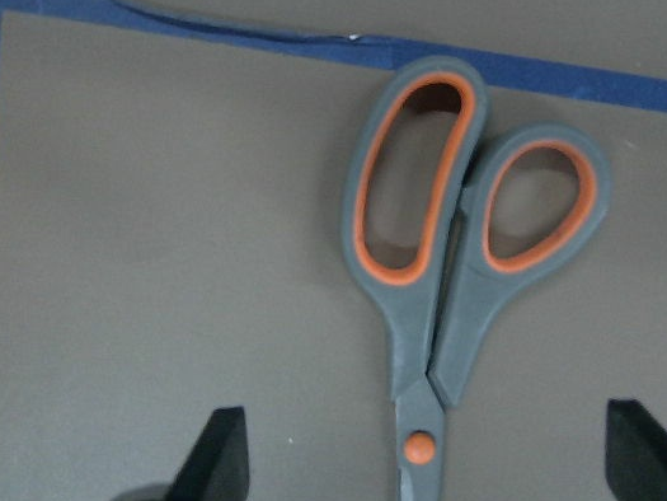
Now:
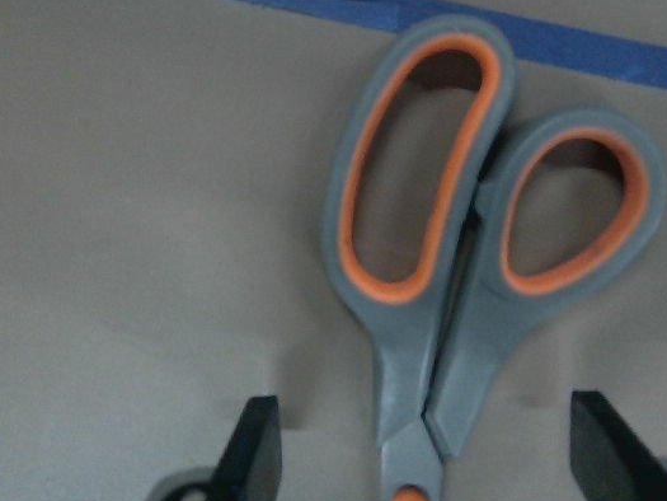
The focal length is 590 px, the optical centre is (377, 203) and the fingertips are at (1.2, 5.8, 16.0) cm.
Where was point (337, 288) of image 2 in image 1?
[354, 276]
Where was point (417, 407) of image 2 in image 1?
[422, 367]
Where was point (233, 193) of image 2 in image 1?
[266, 204]
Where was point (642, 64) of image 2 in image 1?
[588, 84]
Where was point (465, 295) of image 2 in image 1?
[456, 276]
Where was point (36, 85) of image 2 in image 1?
[100, 126]
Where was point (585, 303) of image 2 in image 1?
[552, 276]
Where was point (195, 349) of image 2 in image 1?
[240, 330]
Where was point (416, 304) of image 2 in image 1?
[417, 285]
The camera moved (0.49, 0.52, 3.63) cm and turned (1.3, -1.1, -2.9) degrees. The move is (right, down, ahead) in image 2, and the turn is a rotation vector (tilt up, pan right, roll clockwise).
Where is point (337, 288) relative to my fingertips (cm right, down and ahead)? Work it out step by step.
Match in image 1: (354, 276)
Lens distortion: small
Corrected for the turn = (354, 276) rotated by (-1.3, 1.1, 2.9) degrees = (361, 289)
Parallax in x = 361 − 337 = 24 px
Pixels from centre = 361 − 377 = -16 px
Depth = (focal length × move right − pixels from centre × move ahead) / parallax = (590 × 0.49 − (-16) × 3.63) / 24 = (289.1 − (-58.08)) / 24 = 347.18 / 24 = 14.5 cm
Right of the camera = (x − centre x) × depth / focal length = (337 − 377) × 14.5 / 590 = -1.0 cm
Down from the camera = (y − centre y) × depth / focal length = (288 − 203) × 14.5 / 590 = 2.1 cm
From the fingertips = (right, down, depth) − fingertips = (-1.0, 2.1, 14.5) − (1.2, 5.8, 16.0) = (-2.2, -3.7, -1.5) cm
Between the fingers? no
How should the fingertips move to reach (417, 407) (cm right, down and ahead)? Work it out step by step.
Match in image 1: (422, 367)
Lens distortion: small
Corrected for the turn = (422, 367) rotated by (-1.3, 1.1, 2.9) degrees = (425, 384)
Parallax in y = 384 − 407 = -23 px
Pixels from centre = 384 − 203 = 181 px
Depth = (focal length × move down − pixels from centre × move ahead) / parallax = (590 × 0.52 − 181 × 3.63) / (-23) = (306.8 − 657.03) / (-23) = -350.23 / (-23) = 15.2 cm
Right of the camera = (x − centre x) × depth / focal length = (417 − 377) × 15.2 / 590 = 1.0 cm
Down from the camera = (y − centre y) × depth / focal length = (407 − 203) × 15.2 / 590 = 5.3 cm
From the fingertips = (right, down, depth) − fingertips = (1.0, 5.3, 15.2) − (1.2, 5.8, 16.0) = (-0.2, -0.5, -0.8) cm
Between the fingers? yes
